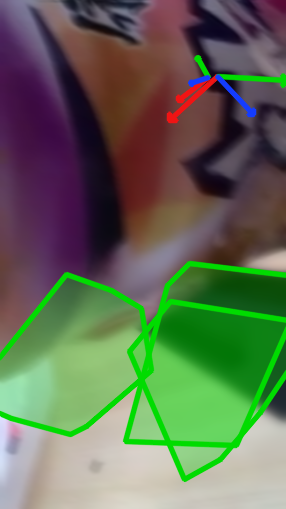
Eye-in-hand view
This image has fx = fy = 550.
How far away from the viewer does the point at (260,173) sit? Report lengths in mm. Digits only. 75
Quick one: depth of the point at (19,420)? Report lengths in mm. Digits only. 290
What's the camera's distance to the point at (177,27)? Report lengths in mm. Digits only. 65
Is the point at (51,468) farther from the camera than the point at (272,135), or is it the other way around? point at (51,468)
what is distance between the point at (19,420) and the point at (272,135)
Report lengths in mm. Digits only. 251
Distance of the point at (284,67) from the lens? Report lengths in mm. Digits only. 75
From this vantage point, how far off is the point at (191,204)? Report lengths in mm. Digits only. 69
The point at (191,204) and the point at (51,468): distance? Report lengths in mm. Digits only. 267
